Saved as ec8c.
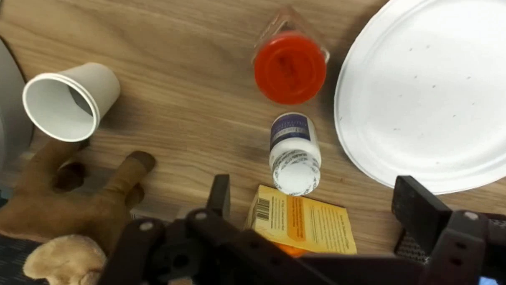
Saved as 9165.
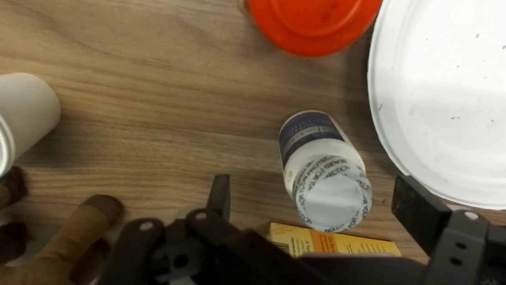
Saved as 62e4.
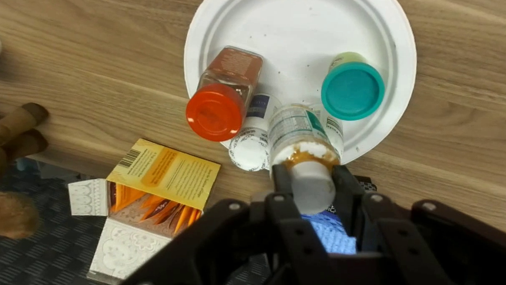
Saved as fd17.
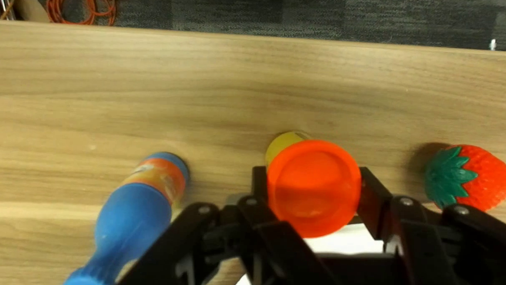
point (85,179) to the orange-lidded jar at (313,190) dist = 15.5 centimeters
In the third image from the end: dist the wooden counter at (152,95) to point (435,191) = 22.2 centimeters
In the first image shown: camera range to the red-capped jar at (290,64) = 18.2 centimeters
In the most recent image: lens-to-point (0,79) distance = 19.0 centimeters
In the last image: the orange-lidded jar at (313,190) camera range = 15.7 centimeters
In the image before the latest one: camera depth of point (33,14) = 32.9 centimeters
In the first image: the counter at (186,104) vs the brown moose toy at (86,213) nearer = the brown moose toy
